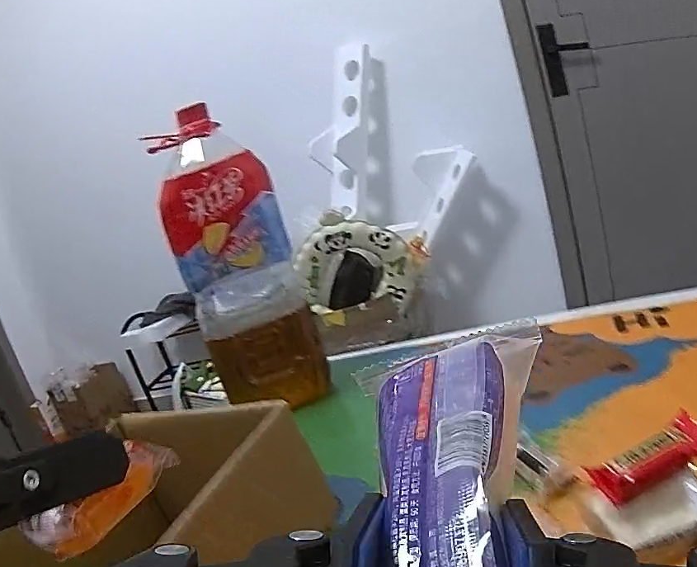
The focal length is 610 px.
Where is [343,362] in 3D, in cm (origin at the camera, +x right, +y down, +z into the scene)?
(-0.6, 8.4, 65.7)

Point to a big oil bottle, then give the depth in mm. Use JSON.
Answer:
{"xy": [236, 305], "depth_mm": 550}

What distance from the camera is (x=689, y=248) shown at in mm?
1800

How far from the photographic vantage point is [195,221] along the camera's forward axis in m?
0.534

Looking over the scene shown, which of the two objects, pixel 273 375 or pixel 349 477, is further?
pixel 273 375

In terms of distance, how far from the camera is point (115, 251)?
2419 mm

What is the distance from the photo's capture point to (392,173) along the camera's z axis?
2010 mm

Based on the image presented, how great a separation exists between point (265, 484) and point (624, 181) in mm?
1806

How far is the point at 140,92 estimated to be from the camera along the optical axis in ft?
7.100

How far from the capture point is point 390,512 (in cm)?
12.5

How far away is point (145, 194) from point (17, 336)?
41.83 inches

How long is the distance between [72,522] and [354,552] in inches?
4.66

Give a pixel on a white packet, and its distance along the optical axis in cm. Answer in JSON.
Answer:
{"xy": [656, 512], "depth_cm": 26.1}

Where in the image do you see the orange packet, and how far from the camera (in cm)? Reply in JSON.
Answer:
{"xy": [112, 503], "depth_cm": 18.1}

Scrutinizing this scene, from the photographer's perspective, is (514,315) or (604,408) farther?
(514,315)

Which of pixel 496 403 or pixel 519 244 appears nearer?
pixel 496 403

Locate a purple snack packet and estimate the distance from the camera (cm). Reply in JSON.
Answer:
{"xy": [450, 479], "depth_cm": 12.5}

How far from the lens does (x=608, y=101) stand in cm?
174.2

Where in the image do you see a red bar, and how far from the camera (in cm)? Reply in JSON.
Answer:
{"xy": [652, 466], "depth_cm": 26.5}

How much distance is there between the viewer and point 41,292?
2.607m

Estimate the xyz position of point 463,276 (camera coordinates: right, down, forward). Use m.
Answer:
(0.384, -0.025, 2.058)

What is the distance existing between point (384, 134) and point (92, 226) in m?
1.274
